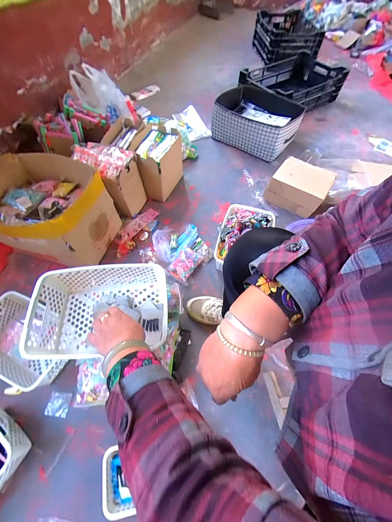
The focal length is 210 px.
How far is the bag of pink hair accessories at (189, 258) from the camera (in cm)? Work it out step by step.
Edges: (205, 244), (173, 278)
Actual span ≈ 19.0 cm
Span in pixels = √((205 − 173)² + (278 − 244)²) = 47 px
Distance = focal length × actual span / span in pixels = 210 × 19.0 / 47 = 84.9 cm
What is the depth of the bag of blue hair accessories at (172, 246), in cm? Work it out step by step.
Edges: (152, 244), (198, 236)
Actual span ≈ 19.5 cm
Span in pixels = √((198 − 152)² + (244 − 236)²) = 47 px
Distance = focal length × actual span / span in pixels = 210 × 19.5 / 47 = 87.1 cm
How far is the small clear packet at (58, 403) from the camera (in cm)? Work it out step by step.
Edges: (62, 392), (54, 417)
Actual span ≈ 7.9 cm
Span in pixels = √((62 − 54)² + (417 − 392)²) = 26 px
Distance = focal length × actual span / span in pixels = 210 × 7.9 / 26 = 63.8 cm
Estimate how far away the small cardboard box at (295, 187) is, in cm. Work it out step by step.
Edges: (272, 175), (325, 198)
Actual span ≈ 27.0 cm
Span in pixels = √((325 − 272)² + (198 − 175)²) = 58 px
Distance = focal length × actual span / span in pixels = 210 × 27.0 / 58 = 97.8 cm
